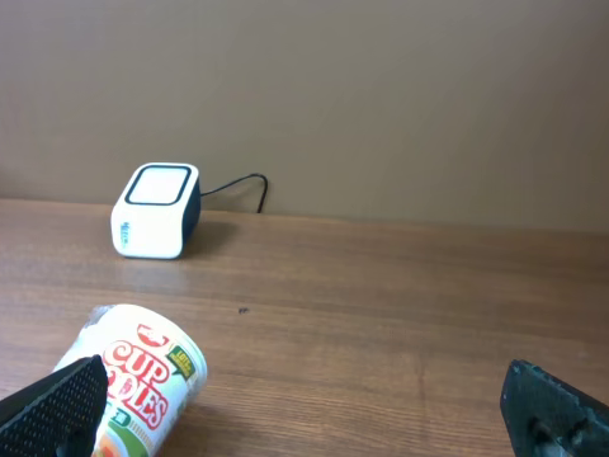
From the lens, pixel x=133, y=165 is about 63.8 centimetres away.
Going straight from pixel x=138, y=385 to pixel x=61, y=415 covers 17.7 centimetres.
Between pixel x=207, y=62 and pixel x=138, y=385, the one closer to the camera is pixel x=138, y=385.
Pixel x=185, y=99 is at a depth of 58.3 centimetres.
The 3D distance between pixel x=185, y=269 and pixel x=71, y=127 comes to 32.0 centimetres.
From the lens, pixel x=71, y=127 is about 62.2 centimetres away.
